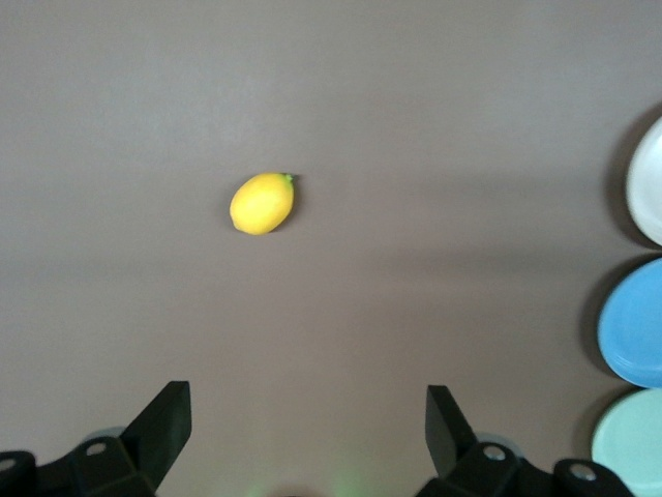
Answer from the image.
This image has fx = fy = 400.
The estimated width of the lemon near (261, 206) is 7cm.
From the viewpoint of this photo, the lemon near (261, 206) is 46cm away.
